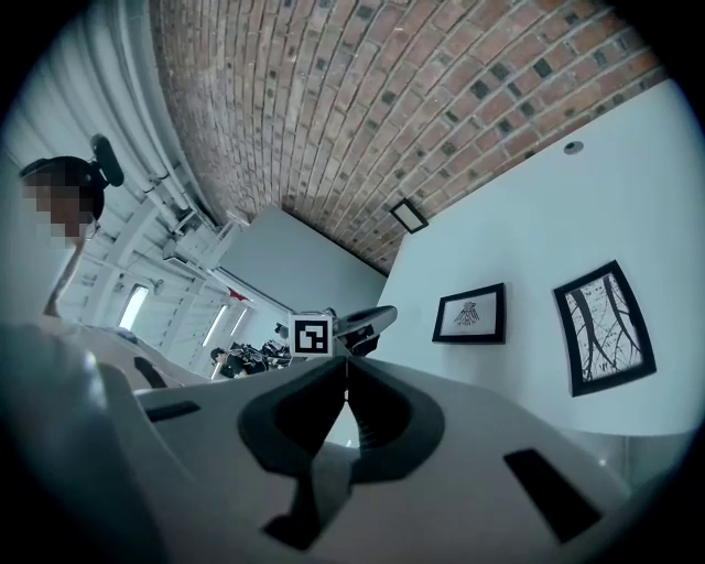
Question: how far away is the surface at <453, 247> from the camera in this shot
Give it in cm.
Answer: 44.5

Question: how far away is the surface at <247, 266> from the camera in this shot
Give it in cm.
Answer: 82.6

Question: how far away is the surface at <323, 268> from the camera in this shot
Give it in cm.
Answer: 99.4

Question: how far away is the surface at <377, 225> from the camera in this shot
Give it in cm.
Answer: 84.8

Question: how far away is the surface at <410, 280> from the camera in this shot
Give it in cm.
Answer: 56.8

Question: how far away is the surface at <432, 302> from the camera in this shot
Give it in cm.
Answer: 41.6

